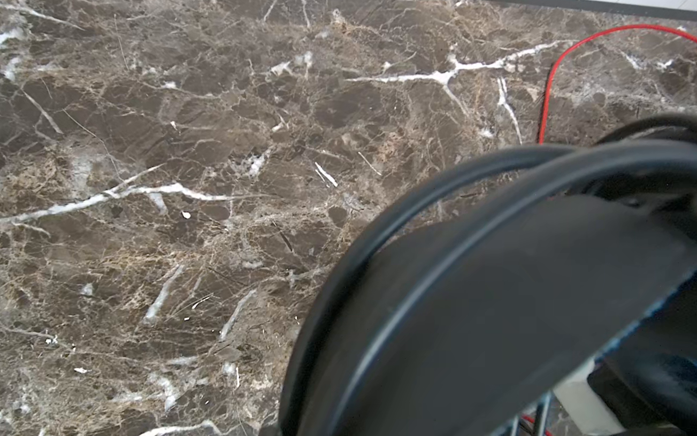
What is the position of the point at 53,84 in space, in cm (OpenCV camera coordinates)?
(-22.8, -9.7, 25.2)

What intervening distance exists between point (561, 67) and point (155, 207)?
436 mm

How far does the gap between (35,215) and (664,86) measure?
64.5 centimetres

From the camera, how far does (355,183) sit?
1.035 ft

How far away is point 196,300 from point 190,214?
61mm

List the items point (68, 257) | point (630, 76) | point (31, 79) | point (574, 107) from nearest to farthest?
point (68, 257) → point (31, 79) → point (574, 107) → point (630, 76)

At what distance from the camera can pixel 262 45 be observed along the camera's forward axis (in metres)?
0.323

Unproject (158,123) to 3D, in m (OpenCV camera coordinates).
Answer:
(-0.152, -0.071, 0.271)

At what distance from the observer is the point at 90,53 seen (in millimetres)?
268

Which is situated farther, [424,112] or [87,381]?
[424,112]

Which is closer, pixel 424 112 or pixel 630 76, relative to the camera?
pixel 424 112

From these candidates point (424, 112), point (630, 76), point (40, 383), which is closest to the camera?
point (40, 383)

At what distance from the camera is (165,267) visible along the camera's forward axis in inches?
9.56

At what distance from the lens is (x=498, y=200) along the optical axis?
0.234 feet

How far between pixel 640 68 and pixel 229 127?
1.555ft

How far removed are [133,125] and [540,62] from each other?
411 millimetres

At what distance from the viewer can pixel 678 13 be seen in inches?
21.47

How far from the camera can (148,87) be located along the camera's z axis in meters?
0.276

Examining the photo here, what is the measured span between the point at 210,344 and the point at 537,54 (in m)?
0.430

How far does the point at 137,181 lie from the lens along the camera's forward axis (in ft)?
0.830

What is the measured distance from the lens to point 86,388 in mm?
205

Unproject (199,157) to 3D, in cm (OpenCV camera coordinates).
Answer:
(-12.0, -4.5, 27.4)

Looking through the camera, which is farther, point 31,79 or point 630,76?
point 630,76
